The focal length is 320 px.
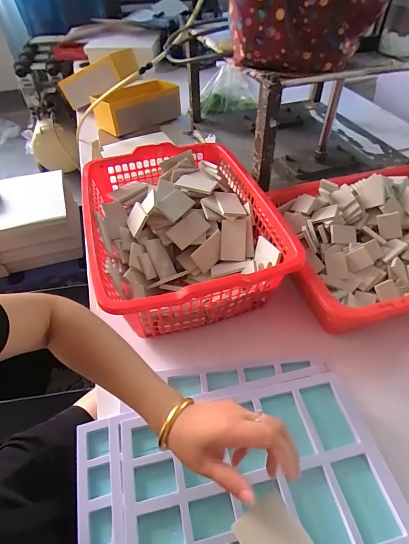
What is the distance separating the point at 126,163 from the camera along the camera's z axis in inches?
30.83

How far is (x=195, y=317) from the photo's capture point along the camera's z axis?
58.3cm

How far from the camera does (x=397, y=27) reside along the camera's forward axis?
62.1 centimetres

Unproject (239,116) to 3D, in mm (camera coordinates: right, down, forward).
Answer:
(125, -550, 1111)

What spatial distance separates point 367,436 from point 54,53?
2.414 m

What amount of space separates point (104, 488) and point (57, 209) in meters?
1.263

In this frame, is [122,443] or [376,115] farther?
[376,115]

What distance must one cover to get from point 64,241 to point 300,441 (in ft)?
4.498

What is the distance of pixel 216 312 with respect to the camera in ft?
1.938

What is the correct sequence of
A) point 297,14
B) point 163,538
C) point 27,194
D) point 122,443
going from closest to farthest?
point 163,538 < point 122,443 < point 297,14 < point 27,194

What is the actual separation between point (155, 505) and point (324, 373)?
313 mm

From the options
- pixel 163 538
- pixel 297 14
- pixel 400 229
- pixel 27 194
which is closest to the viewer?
pixel 163 538

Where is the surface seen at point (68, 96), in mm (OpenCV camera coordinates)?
(-576, -747, 1336)

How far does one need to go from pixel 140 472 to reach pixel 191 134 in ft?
3.566

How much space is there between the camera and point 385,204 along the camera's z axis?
0.631 metres

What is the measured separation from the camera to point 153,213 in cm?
67.9

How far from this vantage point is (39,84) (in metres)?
1.965

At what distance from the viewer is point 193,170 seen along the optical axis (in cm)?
79.4

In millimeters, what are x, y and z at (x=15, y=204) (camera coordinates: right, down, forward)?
(-906, -322, 1509)

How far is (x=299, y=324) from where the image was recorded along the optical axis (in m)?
0.707

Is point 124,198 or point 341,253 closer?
point 341,253

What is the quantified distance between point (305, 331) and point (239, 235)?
0.852ft
